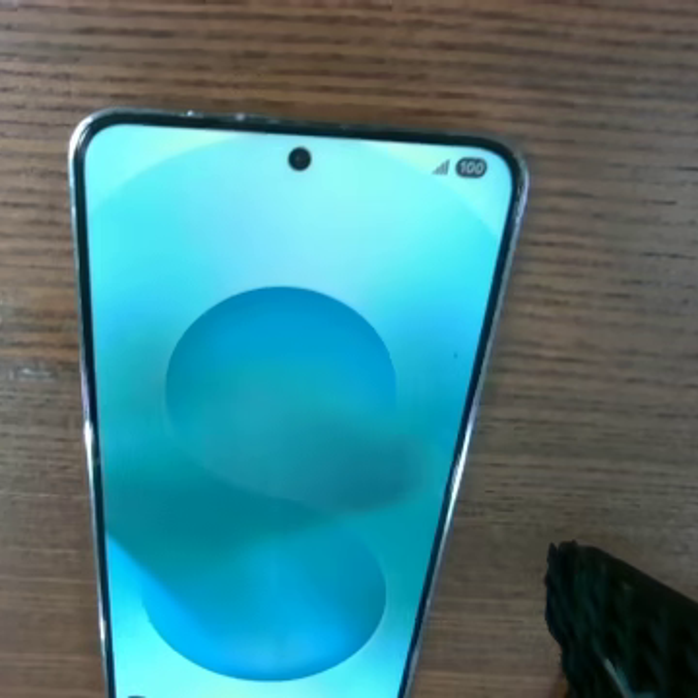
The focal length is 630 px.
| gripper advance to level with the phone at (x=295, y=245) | 0.030 m. |
